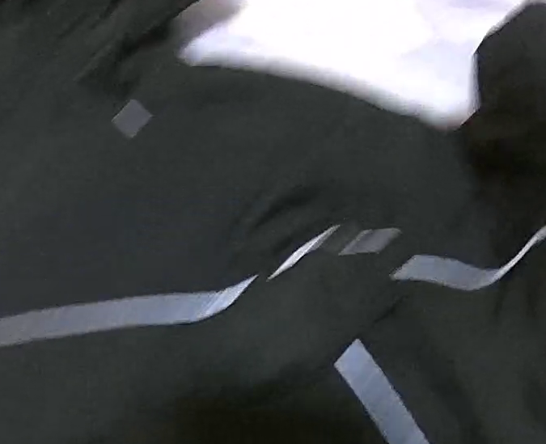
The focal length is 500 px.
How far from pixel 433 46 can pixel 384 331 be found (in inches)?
11.17

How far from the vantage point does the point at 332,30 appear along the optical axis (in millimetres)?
396

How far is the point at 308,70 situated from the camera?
360mm

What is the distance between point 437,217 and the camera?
26.5cm

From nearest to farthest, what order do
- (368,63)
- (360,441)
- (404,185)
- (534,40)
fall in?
(360,441), (534,40), (404,185), (368,63)

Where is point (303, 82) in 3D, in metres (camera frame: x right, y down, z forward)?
(0.018, -0.092, 0.319)

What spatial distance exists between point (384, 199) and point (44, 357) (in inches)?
7.44

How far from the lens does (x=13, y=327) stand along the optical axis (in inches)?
8.34

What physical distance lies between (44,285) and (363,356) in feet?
0.512

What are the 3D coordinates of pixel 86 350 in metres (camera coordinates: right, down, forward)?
(-0.084, 0.053, 0.206)

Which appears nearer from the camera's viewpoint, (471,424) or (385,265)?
(471,424)

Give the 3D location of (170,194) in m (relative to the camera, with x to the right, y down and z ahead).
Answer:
(-0.054, -0.016, 0.259)

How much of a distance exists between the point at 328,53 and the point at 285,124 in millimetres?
115

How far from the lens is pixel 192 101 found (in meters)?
0.304

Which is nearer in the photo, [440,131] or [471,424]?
[471,424]

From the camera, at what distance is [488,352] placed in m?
0.206

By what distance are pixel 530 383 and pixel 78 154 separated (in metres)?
0.266

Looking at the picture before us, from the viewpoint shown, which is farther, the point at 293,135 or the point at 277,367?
the point at 293,135

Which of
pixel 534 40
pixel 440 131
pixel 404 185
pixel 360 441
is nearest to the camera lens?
pixel 360 441

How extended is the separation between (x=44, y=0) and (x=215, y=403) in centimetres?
37.6

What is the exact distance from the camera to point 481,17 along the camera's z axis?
438mm

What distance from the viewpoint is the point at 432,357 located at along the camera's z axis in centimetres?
20.9

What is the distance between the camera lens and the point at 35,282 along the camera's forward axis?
0.743 ft
